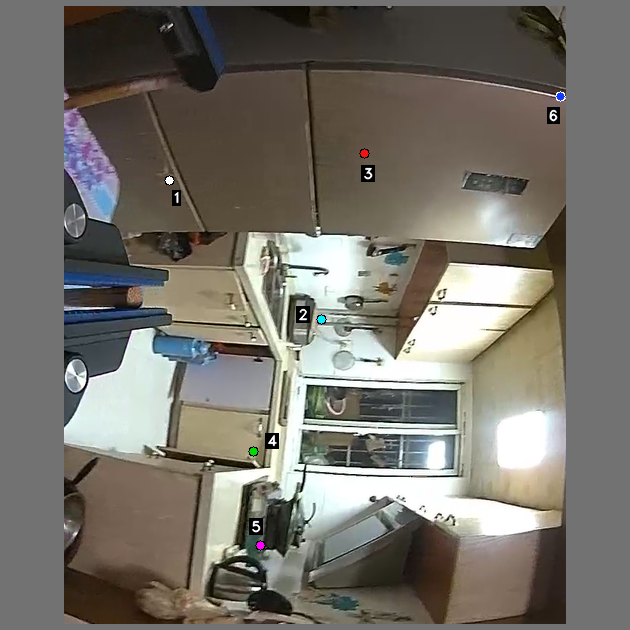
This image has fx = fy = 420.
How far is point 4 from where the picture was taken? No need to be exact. 2.8 metres.
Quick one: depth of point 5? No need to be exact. 1.8 metres.
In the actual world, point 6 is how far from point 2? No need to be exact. 2.9 metres.
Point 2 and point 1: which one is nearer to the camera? Point 1.
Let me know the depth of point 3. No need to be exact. 0.9 metres.
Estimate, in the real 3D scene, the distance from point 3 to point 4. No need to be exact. 2.3 metres.
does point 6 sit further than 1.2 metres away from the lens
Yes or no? No.
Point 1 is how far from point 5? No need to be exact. 1.7 metres.
